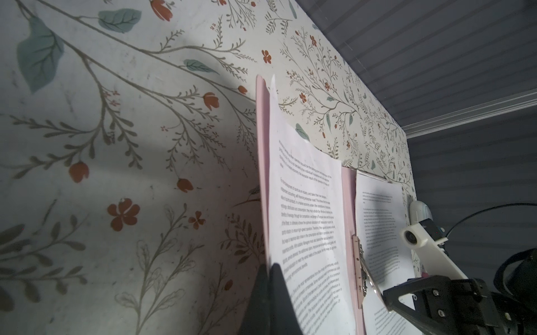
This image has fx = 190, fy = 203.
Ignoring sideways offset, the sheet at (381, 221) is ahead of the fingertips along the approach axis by 21.4cm.
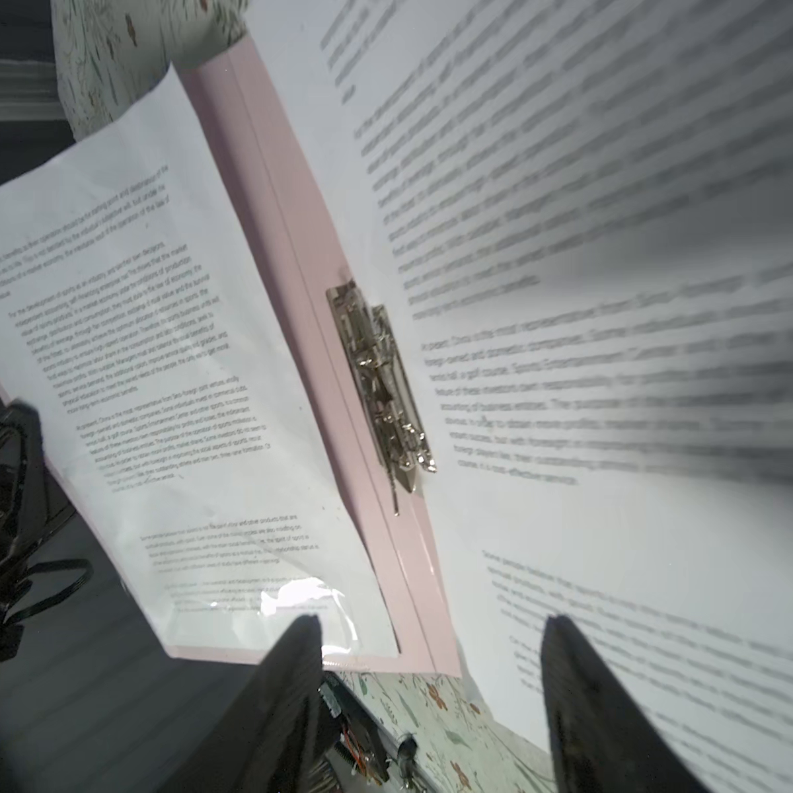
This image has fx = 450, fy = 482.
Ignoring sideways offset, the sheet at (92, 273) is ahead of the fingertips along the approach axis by 16.9cm.
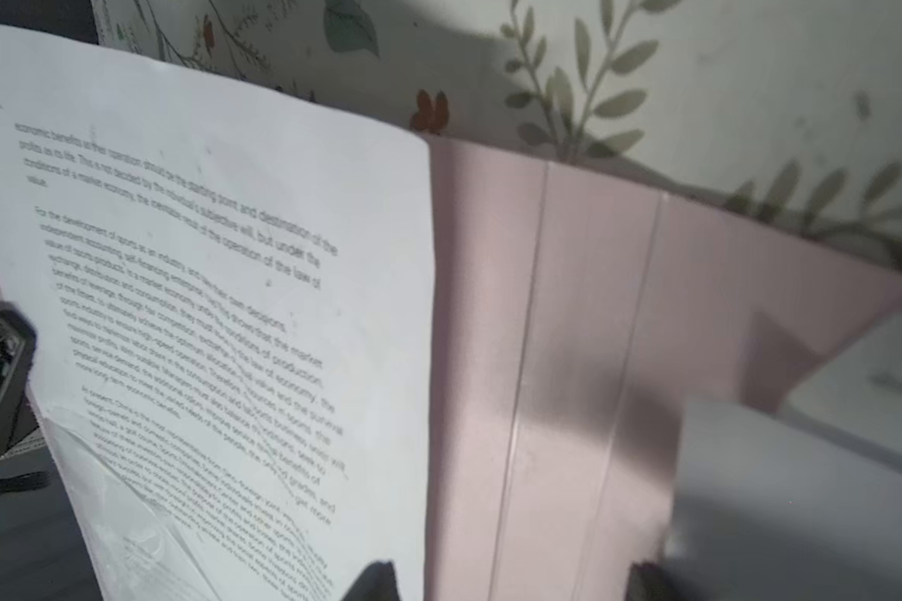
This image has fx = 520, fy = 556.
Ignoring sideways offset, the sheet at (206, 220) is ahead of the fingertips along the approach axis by 8.1cm.
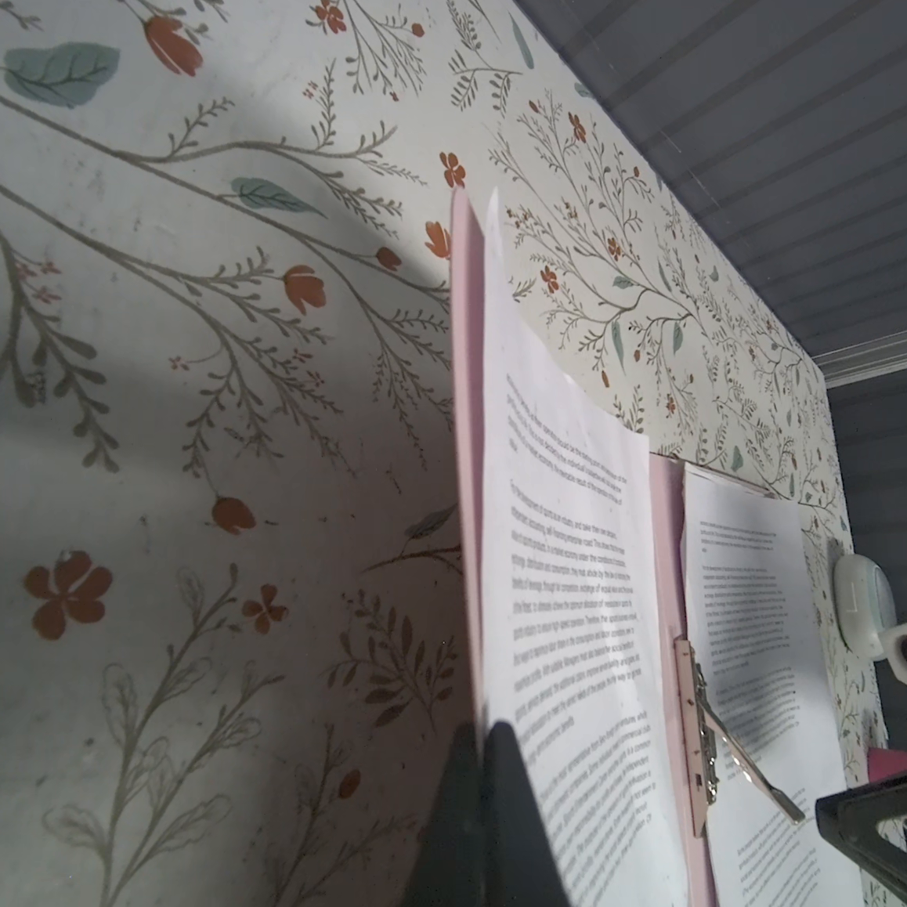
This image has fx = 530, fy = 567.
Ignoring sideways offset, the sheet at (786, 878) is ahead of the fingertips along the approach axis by 12.7cm.
